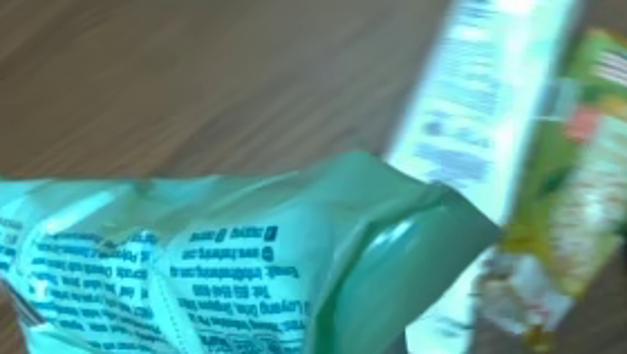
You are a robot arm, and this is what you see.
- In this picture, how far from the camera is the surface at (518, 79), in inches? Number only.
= 13
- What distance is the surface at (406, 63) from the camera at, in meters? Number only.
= 0.37
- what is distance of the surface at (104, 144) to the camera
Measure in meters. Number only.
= 0.40
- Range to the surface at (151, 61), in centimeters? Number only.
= 40
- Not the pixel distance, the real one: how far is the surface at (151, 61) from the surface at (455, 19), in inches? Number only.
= 7
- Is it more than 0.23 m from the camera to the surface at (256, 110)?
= yes
